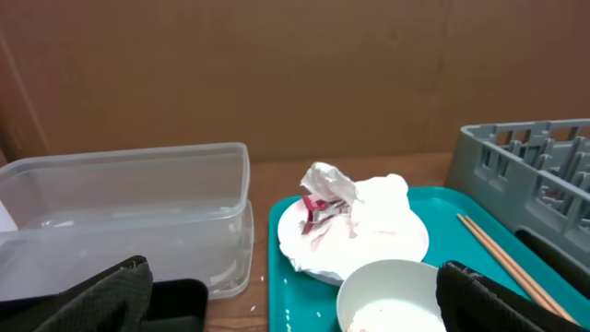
Would you say the larger pale plate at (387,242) is left or right of the gripper?
The side of the gripper that the larger pale plate is on is the right.
How deep is the larger pale plate relative to the fingertips, in the gripper's pointing direction?
Along where the gripper points, the separation between its tips and the larger pale plate is 9 in.
